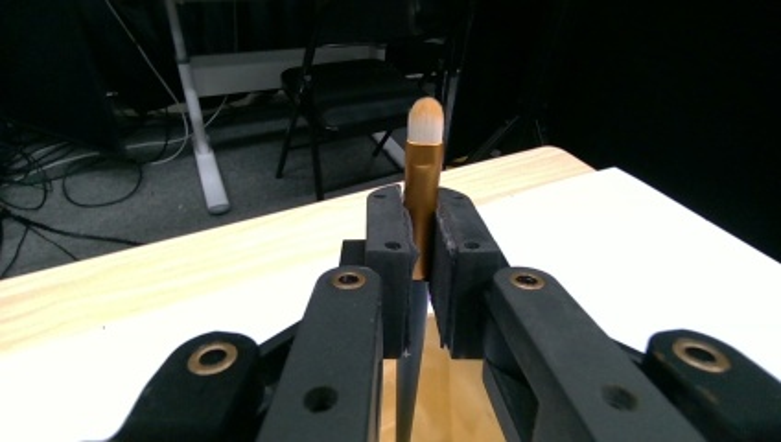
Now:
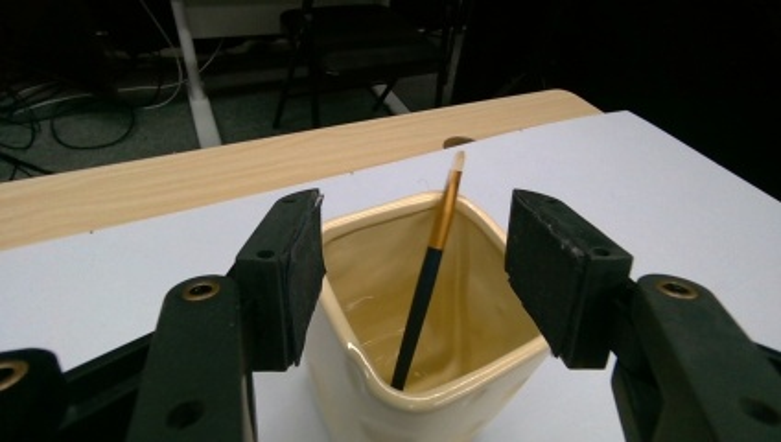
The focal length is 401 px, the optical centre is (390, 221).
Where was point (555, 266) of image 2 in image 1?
on the gripper
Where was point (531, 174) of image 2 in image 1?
[526, 241]
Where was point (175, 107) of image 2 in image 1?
[181, 161]
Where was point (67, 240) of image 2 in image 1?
[82, 336]
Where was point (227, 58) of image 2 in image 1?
[231, 110]
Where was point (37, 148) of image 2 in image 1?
[48, 207]
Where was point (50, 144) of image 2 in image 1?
[61, 203]
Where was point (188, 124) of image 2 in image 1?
[194, 177]
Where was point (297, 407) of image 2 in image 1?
out of view
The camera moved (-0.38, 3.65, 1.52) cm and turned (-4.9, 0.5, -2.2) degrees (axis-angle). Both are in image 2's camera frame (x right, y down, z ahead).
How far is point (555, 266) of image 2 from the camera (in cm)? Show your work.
Match in image 1: it moves with the camera, so can't triangulate
Depth ≈ 8.6 cm
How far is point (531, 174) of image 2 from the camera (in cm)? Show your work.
Match in image 1: (526, 241)
Lens distortion: small
With the camera's turn undone = (526, 241) rotated by (4.9, -0.5, 2.2) degrees = (522, 212)
Disparity in y = 212 - 174 = 38 px
Pixels from centre = 212 - 221 = -9 px
Depth = (focal length × move down - pixels from centre × move ahead) / disparity = (401 × 3.65 - (-9) × 1.52) / 38 = (1463.65 - (-13.68)) / 38 = 1477.33 / 38 = 38.9 cm
